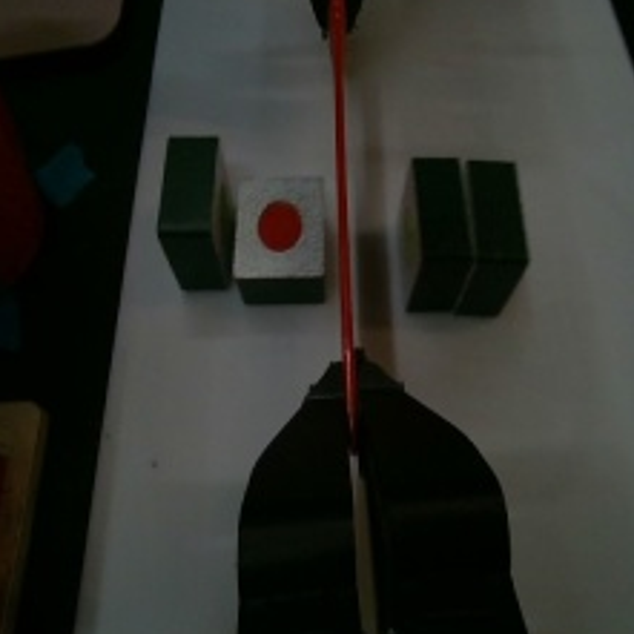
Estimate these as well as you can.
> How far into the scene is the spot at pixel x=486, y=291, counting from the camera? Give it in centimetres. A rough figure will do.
16 cm
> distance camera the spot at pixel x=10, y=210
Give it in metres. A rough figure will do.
0.18 m
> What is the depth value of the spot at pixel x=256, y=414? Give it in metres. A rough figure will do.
0.17 m
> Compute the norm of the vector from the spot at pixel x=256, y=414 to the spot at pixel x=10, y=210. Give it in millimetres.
117 mm
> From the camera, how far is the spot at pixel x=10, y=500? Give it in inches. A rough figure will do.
6 in
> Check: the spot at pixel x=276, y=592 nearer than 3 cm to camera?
no
